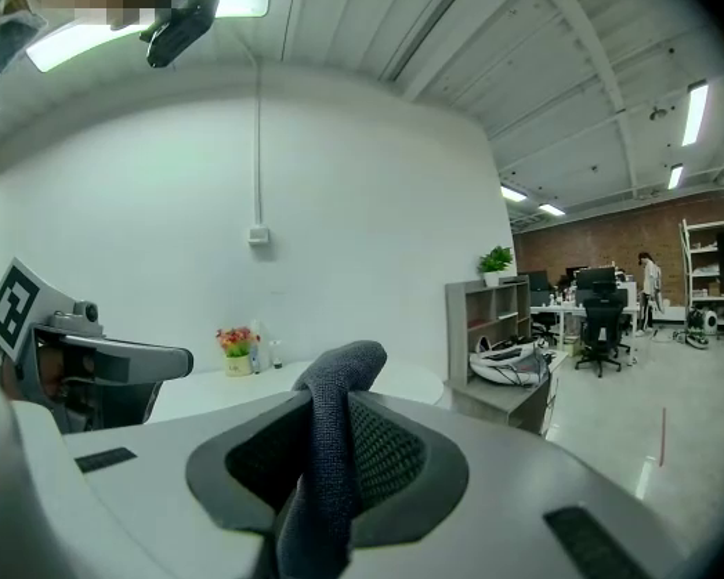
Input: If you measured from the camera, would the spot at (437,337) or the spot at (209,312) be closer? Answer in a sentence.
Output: Between the spot at (437,337) and the spot at (209,312), the lens is nearest to the spot at (209,312).
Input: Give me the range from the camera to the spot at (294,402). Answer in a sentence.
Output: The camera is separated from the spot at (294,402) by 88 mm.
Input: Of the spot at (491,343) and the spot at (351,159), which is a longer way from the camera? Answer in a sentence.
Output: Measured from the camera, the farther of the spot at (491,343) and the spot at (351,159) is the spot at (491,343).
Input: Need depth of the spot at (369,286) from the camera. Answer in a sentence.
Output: The depth at the spot at (369,286) is 1062 mm.
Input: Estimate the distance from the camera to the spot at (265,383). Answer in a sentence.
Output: Relative to the camera, the spot at (265,383) sits at a depth of 655 mm.
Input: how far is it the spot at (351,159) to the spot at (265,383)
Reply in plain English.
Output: Straight-line distance, the spot at (351,159) to the spot at (265,383): 1173 mm.
